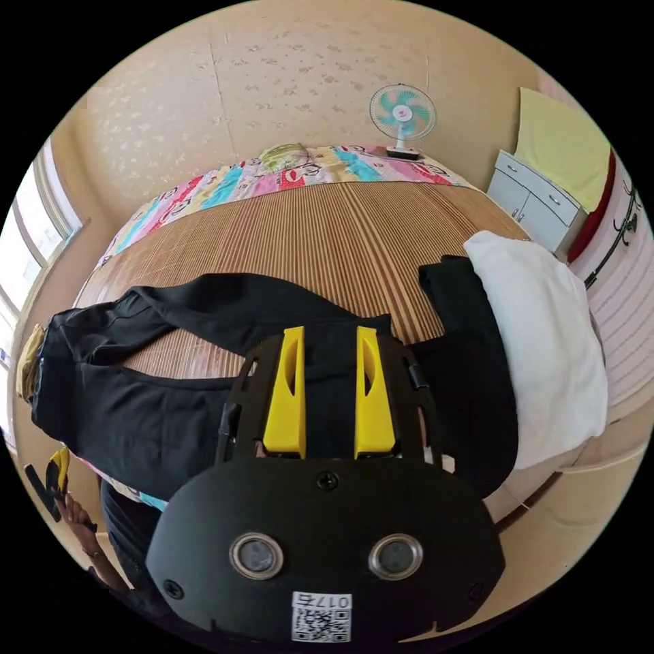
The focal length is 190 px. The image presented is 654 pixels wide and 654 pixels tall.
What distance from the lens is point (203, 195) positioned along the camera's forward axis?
30.24 inches

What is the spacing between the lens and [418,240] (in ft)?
1.398

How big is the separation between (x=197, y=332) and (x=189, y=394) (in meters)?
0.123

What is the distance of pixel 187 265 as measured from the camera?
1.509ft

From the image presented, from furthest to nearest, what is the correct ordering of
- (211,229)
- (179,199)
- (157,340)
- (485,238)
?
(179,199)
(211,229)
(157,340)
(485,238)

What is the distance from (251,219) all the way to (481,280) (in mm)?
655

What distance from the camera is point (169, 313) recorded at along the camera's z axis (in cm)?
34.0

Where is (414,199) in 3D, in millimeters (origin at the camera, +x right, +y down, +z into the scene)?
(310, -475, 540)

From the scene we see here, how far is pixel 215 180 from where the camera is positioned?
885mm

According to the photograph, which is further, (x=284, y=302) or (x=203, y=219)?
(x=203, y=219)

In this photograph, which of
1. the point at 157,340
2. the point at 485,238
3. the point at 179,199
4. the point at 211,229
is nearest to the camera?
the point at 485,238

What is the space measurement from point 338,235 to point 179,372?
1.573ft

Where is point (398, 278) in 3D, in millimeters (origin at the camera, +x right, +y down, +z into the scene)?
(147, -112, 367)

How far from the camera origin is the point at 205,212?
62.3 centimetres

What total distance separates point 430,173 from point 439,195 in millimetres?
358

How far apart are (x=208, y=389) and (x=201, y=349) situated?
93mm

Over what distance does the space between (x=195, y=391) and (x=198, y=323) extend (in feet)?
0.435

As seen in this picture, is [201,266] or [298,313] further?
[201,266]

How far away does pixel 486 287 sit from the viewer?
254 millimetres

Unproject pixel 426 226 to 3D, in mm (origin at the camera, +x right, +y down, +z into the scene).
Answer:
(285, -305, 455)

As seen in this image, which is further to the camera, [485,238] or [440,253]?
[440,253]

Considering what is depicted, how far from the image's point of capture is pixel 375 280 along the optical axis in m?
0.373

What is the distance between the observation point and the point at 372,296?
35.5cm
